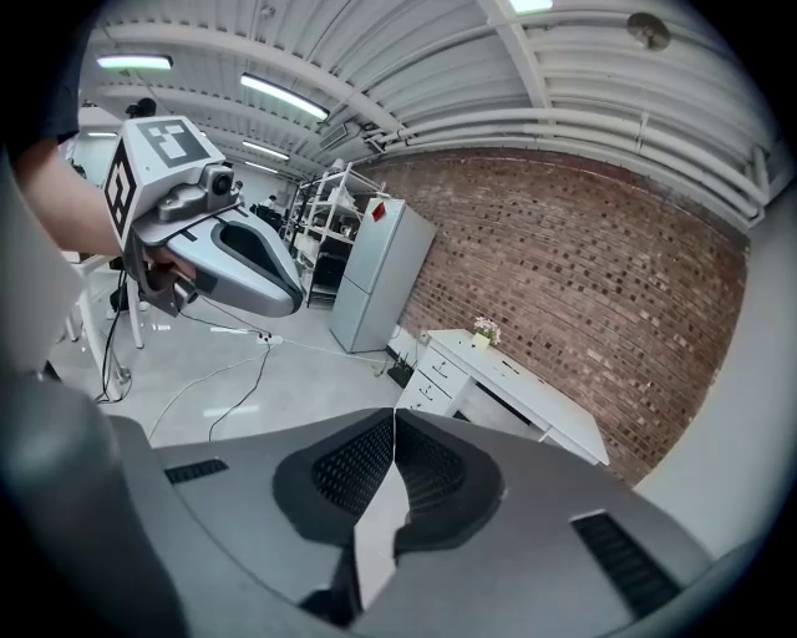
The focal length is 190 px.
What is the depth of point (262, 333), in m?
1.581
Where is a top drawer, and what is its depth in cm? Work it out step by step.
Pixel: (436, 366)
Endpoints: (423, 358), (462, 388)
Span in the image = √((462 - 423)² + (388 - 358)²) = 49 px
Physical span ≈ 31.7 cm
Distance = focal length × physical span / span in the image = 190 × 31.7 / 49 = 122.9 cm
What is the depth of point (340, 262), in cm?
265.9
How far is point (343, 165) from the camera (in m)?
2.589
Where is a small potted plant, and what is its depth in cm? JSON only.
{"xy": [488, 333], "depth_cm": 129.6}
